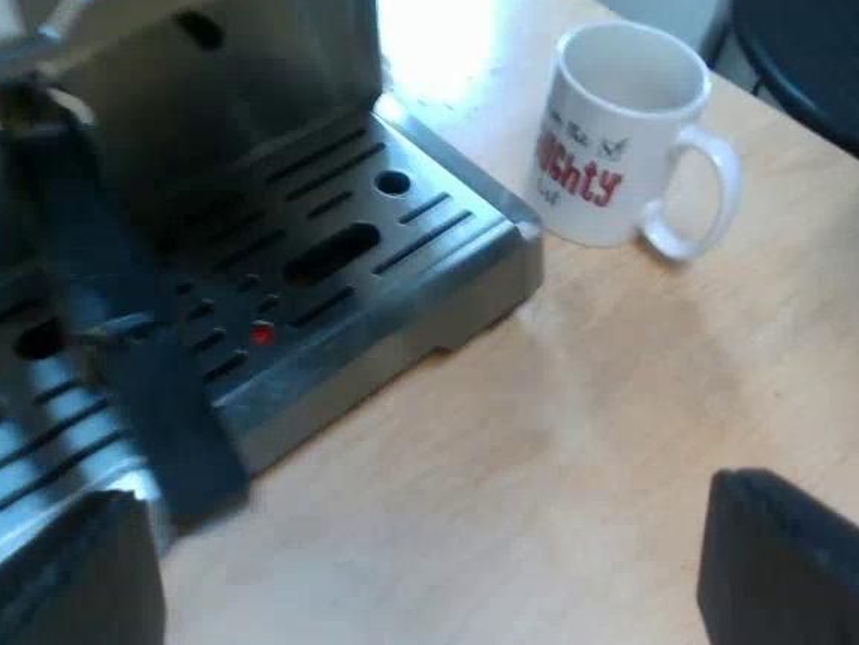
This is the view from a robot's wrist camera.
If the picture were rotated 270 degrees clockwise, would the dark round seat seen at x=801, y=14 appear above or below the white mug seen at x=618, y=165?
above
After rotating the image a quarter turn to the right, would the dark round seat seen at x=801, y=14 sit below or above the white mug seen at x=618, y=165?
below
